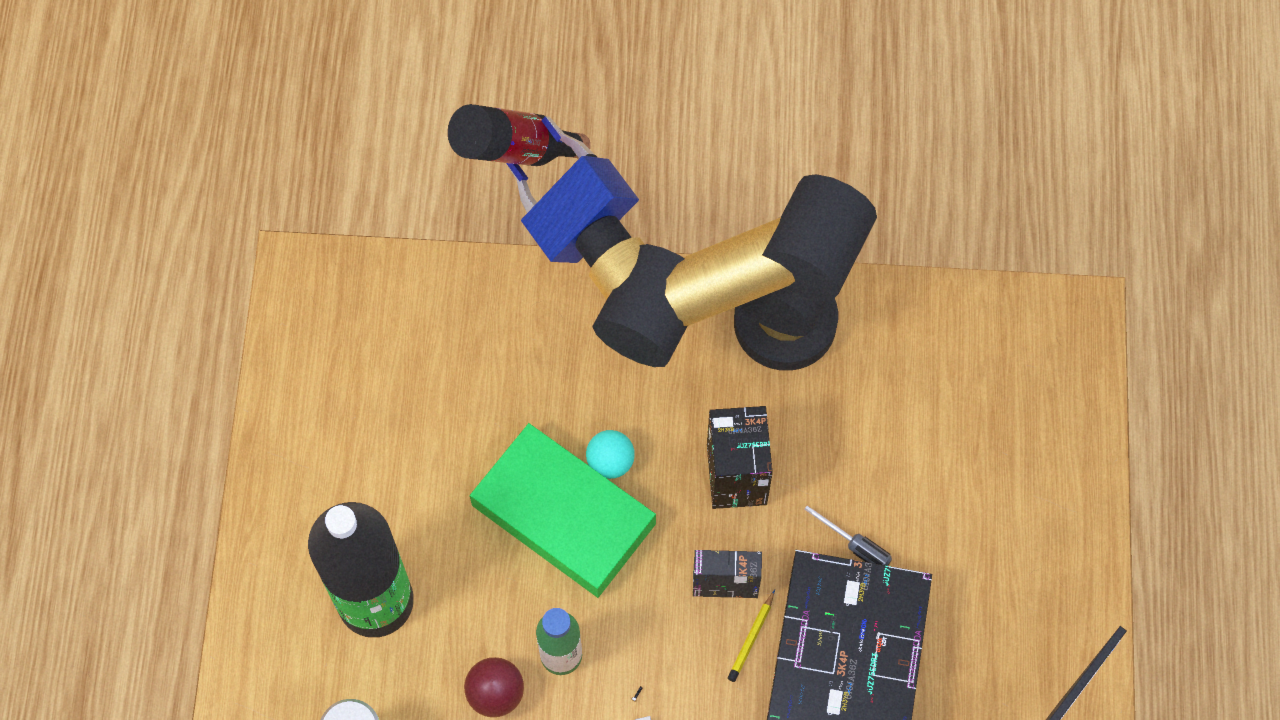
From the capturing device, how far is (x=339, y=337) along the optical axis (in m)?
2.62

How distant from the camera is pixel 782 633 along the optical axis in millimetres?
2429

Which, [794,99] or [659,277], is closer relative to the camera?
[659,277]

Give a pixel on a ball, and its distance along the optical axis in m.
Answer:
(494, 687), 2.401 m

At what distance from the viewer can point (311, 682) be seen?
2470mm

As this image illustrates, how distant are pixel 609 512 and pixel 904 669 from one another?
0.38m

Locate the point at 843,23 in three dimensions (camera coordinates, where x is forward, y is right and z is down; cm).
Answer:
(354.2, 33.0, -54.6)

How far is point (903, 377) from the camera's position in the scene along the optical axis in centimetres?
260.4

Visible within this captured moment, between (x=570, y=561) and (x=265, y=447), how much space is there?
0.40m

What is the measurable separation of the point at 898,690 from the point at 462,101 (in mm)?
1453

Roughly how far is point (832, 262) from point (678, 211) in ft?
3.65

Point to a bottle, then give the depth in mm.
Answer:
(559, 642), 2361 mm

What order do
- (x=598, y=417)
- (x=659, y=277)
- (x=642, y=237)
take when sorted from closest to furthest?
(x=659, y=277), (x=598, y=417), (x=642, y=237)

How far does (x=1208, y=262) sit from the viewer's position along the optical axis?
11.106 ft

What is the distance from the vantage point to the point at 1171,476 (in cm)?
325.7

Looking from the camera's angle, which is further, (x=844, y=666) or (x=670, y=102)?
(x=670, y=102)

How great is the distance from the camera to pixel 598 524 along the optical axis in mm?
2493

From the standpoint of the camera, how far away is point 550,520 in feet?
8.19

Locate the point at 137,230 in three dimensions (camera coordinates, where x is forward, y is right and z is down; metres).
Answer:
(3.410, -0.786, -0.202)
